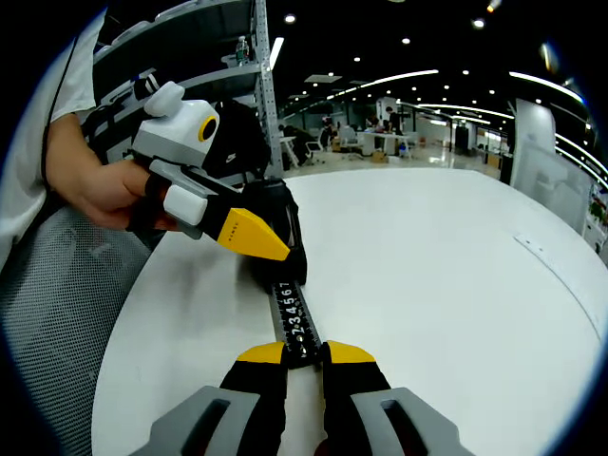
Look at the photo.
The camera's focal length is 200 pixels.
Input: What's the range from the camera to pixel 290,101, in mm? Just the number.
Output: 4759
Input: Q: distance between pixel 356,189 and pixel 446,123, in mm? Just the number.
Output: 6091
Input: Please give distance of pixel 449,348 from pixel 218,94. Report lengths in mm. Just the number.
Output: 1462
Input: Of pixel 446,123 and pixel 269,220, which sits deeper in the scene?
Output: pixel 446,123
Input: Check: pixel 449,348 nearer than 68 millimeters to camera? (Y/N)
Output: N
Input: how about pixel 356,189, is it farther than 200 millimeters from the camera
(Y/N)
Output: Y
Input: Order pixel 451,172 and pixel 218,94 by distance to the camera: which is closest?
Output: pixel 451,172
